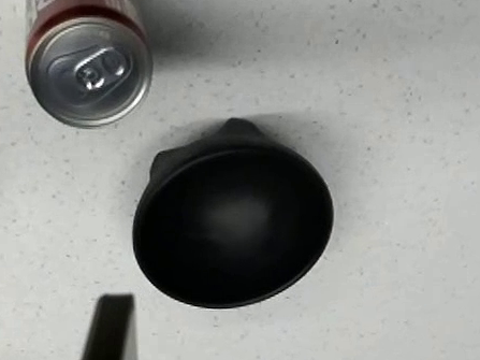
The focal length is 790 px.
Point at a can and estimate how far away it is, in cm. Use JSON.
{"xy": [89, 62], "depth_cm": 34.1}
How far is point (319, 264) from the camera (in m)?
0.575
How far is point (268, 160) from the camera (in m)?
0.451
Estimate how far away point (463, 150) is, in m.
0.525
